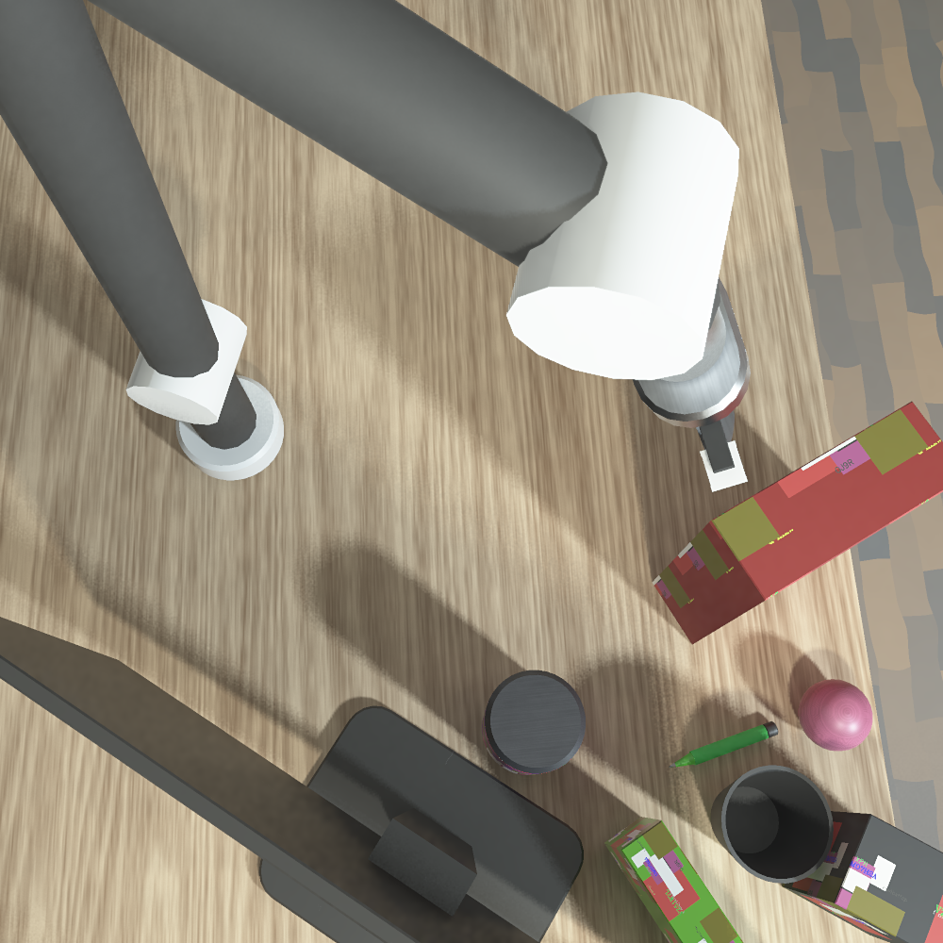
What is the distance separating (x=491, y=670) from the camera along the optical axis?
2.866 feet

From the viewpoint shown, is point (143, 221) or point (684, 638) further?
point (684, 638)

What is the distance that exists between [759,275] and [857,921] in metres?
0.56

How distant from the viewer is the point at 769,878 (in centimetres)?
74.6

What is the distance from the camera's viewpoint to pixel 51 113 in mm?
438

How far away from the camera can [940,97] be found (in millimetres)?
2077

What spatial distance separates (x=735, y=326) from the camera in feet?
1.61

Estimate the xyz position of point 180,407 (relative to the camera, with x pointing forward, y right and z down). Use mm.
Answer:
(760, -213, -47)

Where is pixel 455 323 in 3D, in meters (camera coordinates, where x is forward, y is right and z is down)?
(0.966, -0.014, -0.137)

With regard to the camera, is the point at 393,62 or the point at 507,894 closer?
the point at 393,62

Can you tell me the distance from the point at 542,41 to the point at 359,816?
0.77m

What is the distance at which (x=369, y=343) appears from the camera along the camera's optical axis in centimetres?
95.9

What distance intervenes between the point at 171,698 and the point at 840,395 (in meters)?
1.47

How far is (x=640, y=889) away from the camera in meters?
0.78

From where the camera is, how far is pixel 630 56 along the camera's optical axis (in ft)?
3.46

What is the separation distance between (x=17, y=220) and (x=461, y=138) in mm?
802
